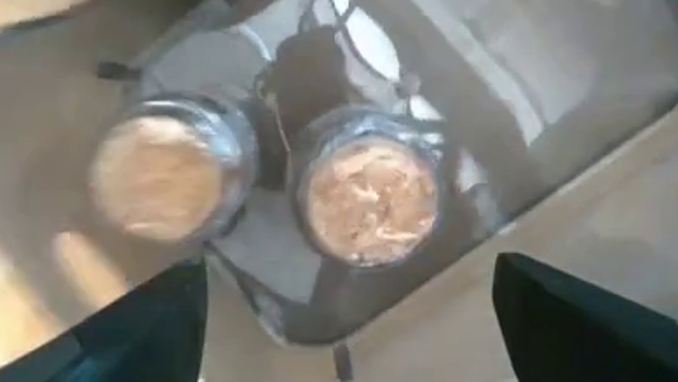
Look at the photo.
Measured from the camera, the spot at (4, 142) is 0.188 m away.
The direct distance between the grey bin near (591, 18) and the spot at (274, 213) works out to 0.124 m.
The actual distance between the spot at (659, 53) and the spot at (234, 95) is close to 0.142 m.
The camera's distance to the grey bin near (591, 18) comes out to 0.193 m.
